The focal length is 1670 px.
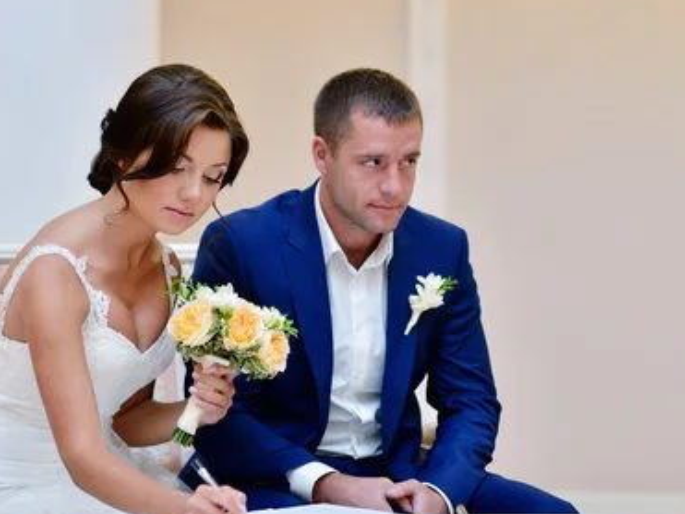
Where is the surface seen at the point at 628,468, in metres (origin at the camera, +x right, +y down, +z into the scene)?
(1.19, 0.88, 6.93)

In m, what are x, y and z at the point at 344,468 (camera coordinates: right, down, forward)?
(0.00, 0.44, 3.47)

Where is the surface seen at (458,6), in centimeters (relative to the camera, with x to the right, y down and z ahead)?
(48, -104, 696)

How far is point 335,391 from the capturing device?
3.52 metres

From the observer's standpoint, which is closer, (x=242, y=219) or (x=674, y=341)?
(x=242, y=219)

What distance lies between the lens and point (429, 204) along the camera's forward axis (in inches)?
274

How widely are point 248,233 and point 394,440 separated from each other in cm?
53

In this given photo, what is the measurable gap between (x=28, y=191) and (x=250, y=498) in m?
1.53

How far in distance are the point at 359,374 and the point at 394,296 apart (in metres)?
0.18

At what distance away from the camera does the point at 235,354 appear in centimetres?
279

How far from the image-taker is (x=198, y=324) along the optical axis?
107 inches

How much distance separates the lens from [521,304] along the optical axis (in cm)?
697

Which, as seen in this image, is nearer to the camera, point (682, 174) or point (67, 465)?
point (67, 465)

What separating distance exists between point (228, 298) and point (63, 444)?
384mm

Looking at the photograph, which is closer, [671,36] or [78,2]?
[78,2]

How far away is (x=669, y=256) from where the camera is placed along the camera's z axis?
6941 millimetres

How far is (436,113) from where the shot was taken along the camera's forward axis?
6.95 metres

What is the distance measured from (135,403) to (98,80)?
1428 mm

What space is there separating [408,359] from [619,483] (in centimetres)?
368

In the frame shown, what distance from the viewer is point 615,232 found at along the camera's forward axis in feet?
22.8

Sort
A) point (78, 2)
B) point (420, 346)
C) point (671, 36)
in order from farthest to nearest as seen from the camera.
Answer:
point (671, 36) > point (78, 2) > point (420, 346)

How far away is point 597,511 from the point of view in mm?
6915

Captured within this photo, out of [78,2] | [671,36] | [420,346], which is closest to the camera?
[420,346]
